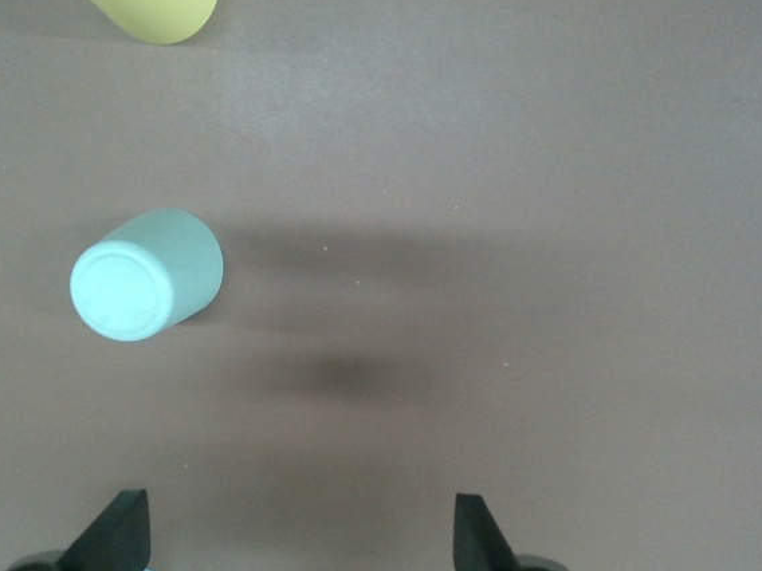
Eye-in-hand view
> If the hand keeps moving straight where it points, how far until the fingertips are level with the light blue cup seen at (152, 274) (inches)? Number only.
4.6
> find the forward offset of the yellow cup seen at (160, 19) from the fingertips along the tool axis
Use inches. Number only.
5.6
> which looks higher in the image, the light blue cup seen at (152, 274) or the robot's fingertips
The light blue cup seen at (152, 274)
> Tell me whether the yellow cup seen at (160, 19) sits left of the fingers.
Yes
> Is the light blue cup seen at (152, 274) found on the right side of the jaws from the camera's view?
No
